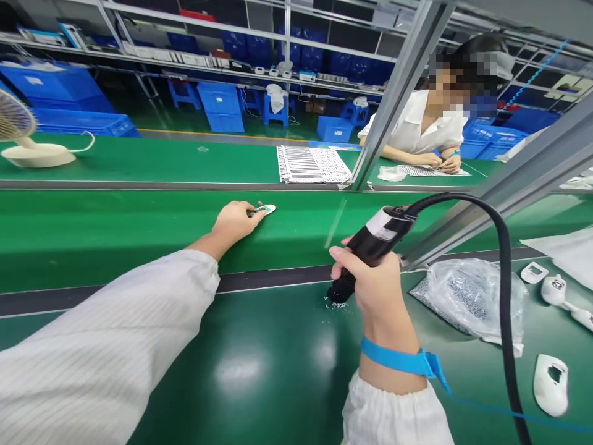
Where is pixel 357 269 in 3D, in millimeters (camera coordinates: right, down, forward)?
(67, 67, 202)

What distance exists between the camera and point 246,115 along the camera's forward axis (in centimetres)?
306.1

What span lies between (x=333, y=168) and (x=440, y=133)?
63.1 cm

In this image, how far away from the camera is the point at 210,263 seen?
300mm

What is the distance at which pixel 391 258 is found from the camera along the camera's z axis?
22.1 centimetres

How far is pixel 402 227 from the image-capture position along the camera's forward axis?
175mm

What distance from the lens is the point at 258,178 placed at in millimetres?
1320

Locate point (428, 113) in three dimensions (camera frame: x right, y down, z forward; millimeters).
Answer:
(556, -606, 725)

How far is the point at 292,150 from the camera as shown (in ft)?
2.53

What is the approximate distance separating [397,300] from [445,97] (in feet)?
3.35

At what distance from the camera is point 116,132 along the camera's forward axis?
5.591 feet

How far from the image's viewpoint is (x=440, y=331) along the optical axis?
0.30 m

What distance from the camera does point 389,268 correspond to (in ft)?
0.69

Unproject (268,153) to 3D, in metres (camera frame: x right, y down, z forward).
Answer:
(-0.160, -0.551, 1.196)

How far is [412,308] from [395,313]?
0.619 ft

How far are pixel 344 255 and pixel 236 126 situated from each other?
295.7 cm
